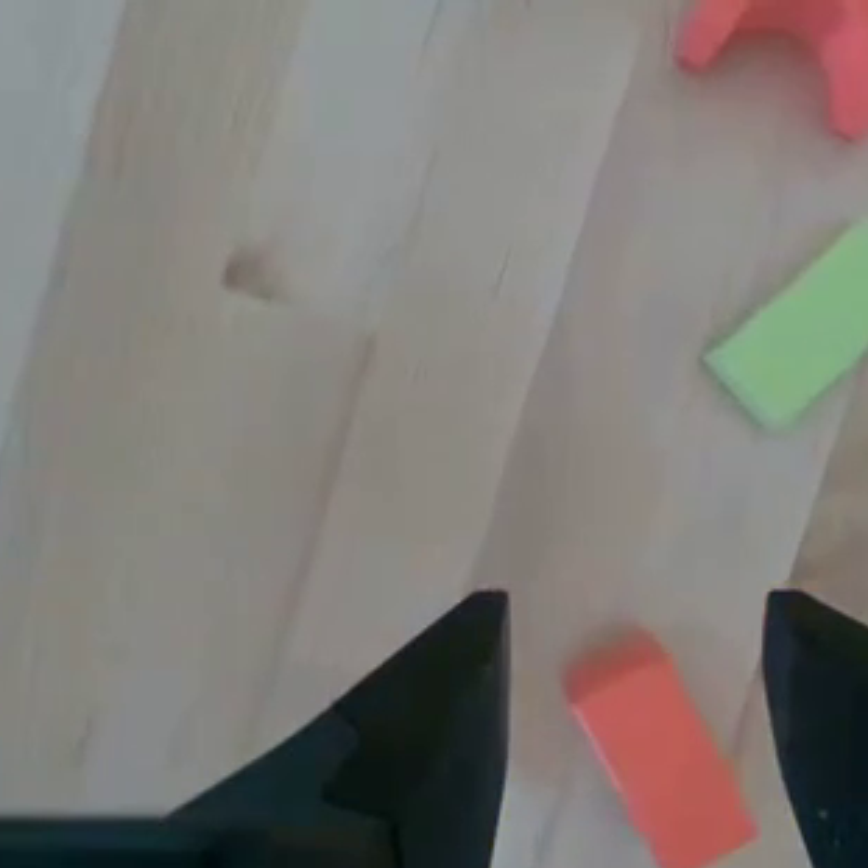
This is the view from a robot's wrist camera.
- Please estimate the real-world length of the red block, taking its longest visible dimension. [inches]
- 2.8 inches
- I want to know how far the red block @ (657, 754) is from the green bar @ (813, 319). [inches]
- 5.2 inches
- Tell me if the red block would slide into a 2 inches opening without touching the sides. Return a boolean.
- True
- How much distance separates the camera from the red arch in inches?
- 10.1 inches
